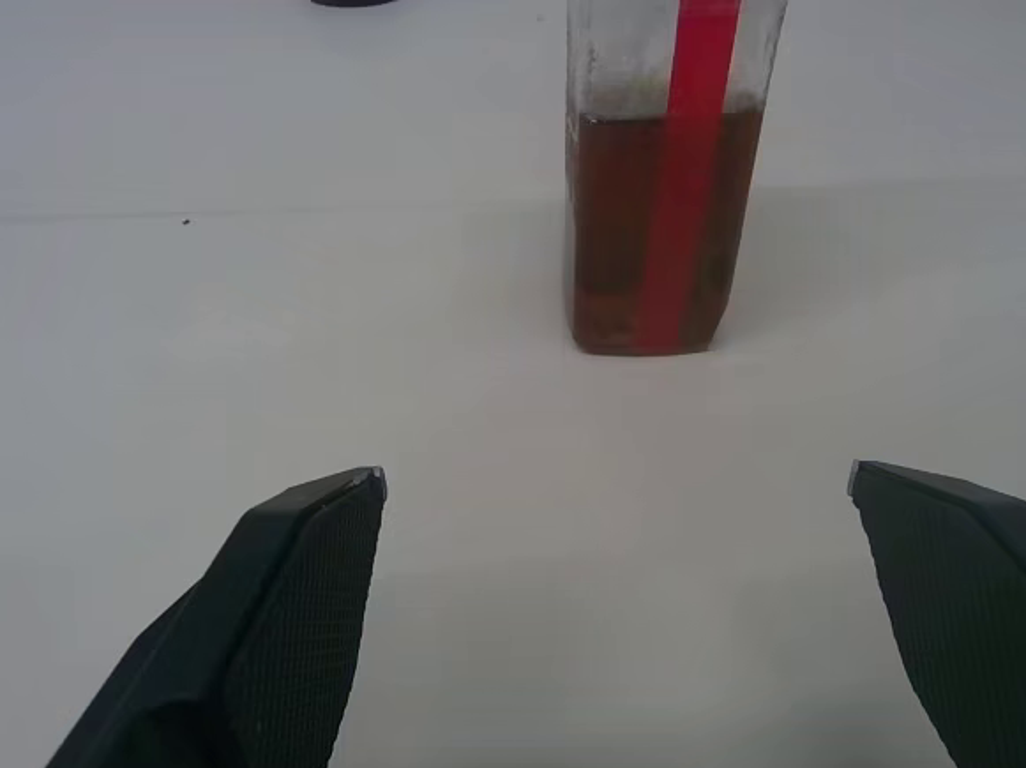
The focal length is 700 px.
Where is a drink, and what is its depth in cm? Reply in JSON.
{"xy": [613, 168], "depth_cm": 15.6}
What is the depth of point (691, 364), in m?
0.193
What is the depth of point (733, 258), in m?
0.177
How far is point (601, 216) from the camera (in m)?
0.164
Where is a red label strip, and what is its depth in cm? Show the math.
Position in the image: (664, 269)
Opposite edges: (659, 171), (711, 179)
Size in pixels = √((711 − 659)² + (179 − 171)²) = 53 px
Physical size ≈ 1.2 cm
Distance from the camera = focal length × physical size / size in pixels = 700 × 1.2 / 53 = 15.8 cm
